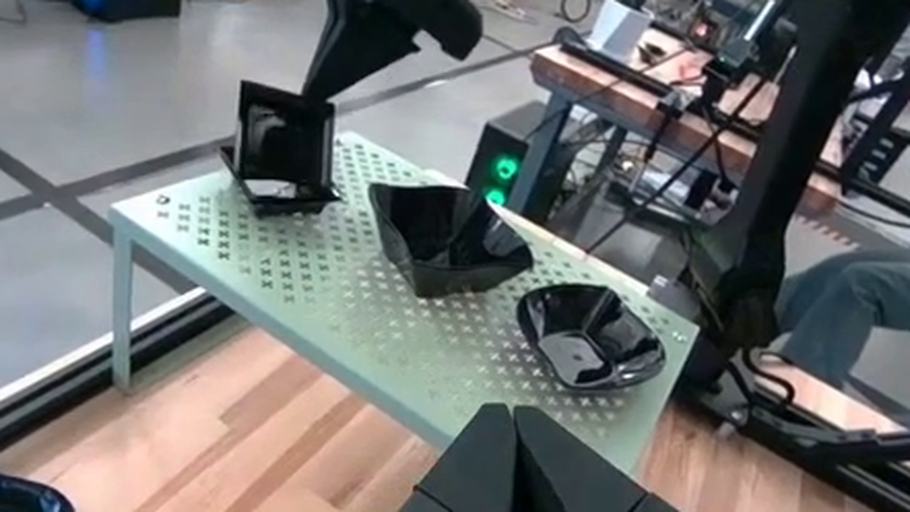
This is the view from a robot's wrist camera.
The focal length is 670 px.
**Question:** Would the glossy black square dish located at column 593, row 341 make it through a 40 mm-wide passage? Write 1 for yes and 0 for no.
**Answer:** 0

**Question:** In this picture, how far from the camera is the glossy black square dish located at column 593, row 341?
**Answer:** 15.6 in

